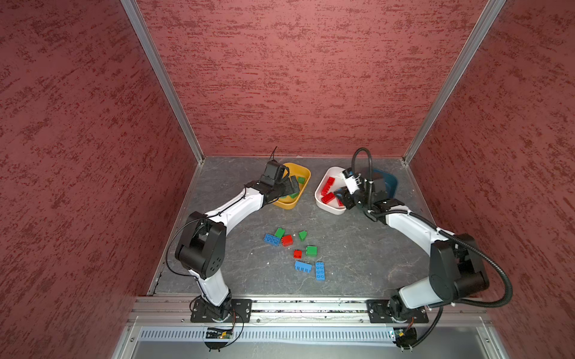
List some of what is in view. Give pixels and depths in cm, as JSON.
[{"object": "red lego pile bottom", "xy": [287, 240], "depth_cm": 91.8}, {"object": "green lego square", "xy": [311, 251], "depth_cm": 87.7}, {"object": "green lego pile", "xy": [279, 232], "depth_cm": 92.2}, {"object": "blue lego under pile", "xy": [274, 241], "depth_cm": 91.0}, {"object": "green lego small", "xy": [302, 235], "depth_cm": 91.6}]
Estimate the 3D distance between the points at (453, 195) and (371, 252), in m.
0.424
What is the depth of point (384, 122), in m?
1.082
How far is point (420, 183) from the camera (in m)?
1.155
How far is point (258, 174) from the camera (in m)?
1.160
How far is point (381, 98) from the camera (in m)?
0.977
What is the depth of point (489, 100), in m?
0.748
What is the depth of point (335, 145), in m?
1.203
